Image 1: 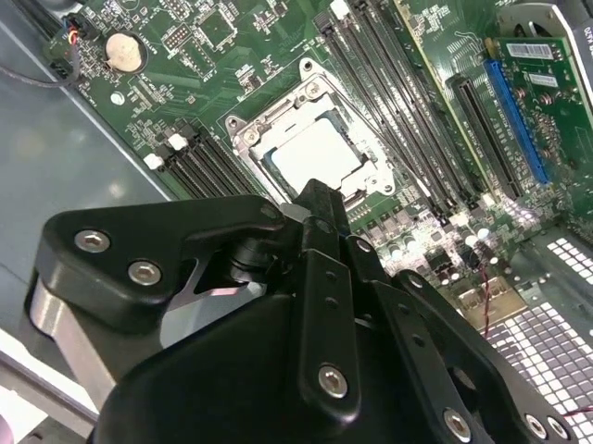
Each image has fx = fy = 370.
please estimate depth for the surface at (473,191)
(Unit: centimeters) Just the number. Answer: 24.3
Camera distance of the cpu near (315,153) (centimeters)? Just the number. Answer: 23.1
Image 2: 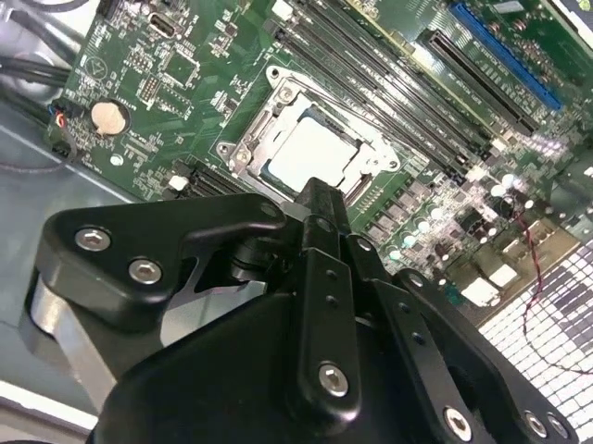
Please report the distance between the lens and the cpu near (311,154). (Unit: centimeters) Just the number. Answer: 23.1
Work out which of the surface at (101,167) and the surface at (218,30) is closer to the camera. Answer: surface at (218,30)
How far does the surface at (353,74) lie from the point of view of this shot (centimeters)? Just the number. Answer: 21.6
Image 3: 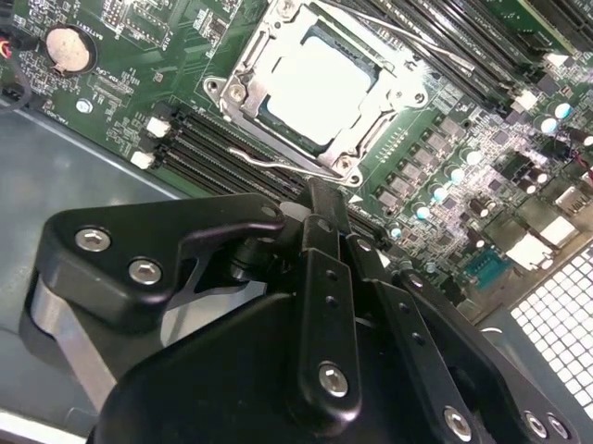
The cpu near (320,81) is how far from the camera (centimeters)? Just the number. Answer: 18.7
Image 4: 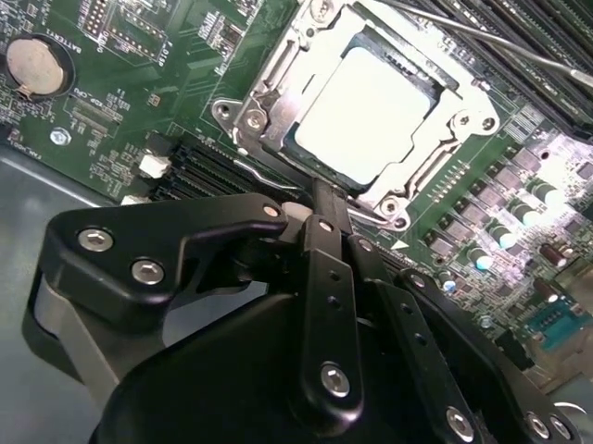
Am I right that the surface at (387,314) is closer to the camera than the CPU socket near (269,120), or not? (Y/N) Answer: Y.
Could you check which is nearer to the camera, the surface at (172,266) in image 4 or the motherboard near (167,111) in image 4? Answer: surface at (172,266) in image 4
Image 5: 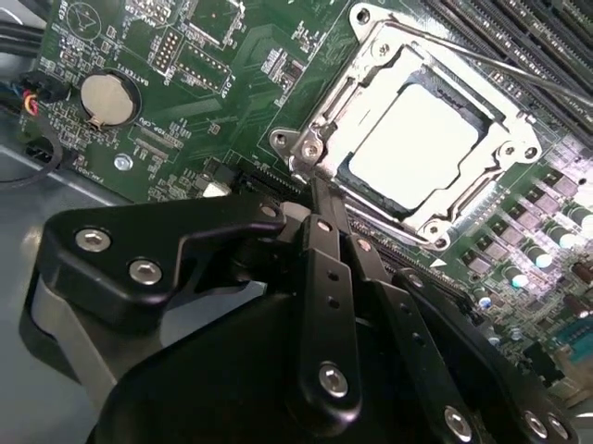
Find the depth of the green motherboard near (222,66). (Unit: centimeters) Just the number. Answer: 14.5
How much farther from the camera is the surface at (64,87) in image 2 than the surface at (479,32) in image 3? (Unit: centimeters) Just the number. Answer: 4.6
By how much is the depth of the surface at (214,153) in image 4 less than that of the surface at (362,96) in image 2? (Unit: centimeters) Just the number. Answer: 6.4
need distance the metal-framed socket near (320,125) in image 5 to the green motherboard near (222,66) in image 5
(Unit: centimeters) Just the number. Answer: 4.5
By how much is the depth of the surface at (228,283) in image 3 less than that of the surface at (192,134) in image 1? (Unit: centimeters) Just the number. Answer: 10.9
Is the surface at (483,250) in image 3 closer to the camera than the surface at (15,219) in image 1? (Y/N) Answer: N.
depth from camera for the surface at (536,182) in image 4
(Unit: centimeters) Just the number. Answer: 16.8
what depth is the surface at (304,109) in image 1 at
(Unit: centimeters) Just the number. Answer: 22.0
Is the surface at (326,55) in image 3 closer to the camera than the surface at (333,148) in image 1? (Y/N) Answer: Y.
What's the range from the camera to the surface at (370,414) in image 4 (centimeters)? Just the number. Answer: 6.7
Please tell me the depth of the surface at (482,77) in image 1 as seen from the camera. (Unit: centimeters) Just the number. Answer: 21.9
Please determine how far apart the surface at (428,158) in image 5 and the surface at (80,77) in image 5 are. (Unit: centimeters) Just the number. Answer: 14.8
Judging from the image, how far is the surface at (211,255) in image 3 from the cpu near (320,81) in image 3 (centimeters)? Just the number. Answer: 11.9
